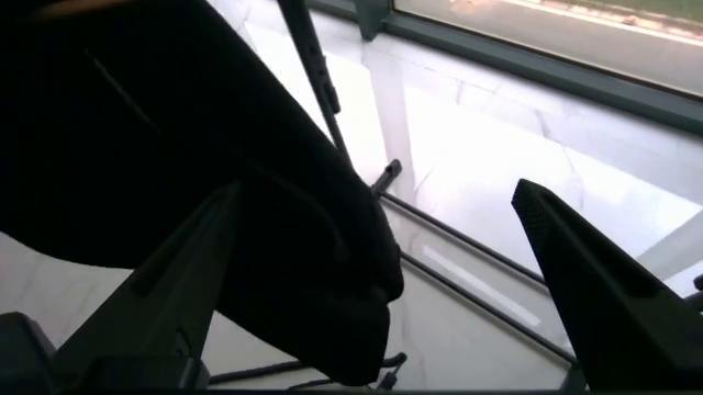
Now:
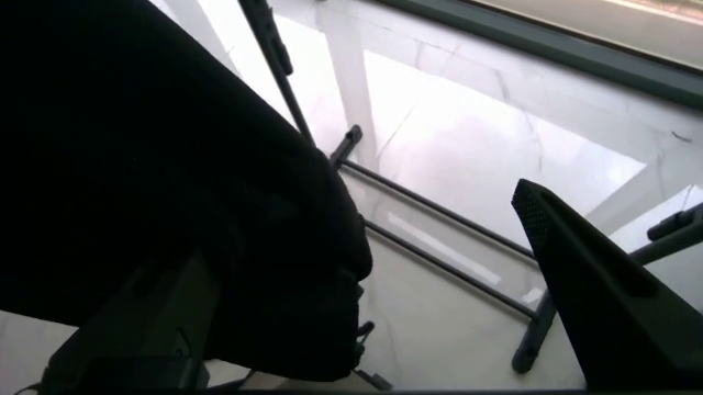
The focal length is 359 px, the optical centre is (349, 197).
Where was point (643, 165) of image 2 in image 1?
[698, 207]
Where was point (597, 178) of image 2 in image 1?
[643, 221]
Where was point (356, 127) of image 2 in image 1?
[396, 162]
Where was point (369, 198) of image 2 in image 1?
[406, 230]
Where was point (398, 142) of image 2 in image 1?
[436, 176]
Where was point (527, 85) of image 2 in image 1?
[569, 124]
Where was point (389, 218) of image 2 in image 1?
[425, 251]
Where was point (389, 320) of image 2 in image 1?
[422, 353]
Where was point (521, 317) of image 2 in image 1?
[560, 362]
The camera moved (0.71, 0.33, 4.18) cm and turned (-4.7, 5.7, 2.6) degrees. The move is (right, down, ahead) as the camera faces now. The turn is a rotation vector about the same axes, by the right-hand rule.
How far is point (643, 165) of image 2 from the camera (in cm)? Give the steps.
Match in image 1: (698, 207)
Lens distortion: small
Without the rotation = (698, 207) rotated by (4.7, -5.7, -2.6) degrees = (635, 164)
Shift in x = 635 - 643 = -8 px, too small to triangulate
Depth by eye ≈ 99.7 cm
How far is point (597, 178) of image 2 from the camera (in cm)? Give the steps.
Match in image 1: (643, 221)
Lens distortion: small
Without the rotation = (643, 221) rotated by (4.7, -5.7, -2.6) degrees = (588, 179)
Shift in x = 588 - 597 = -9 px, too small to triangulate
Depth by eye ≈ 100.4 cm
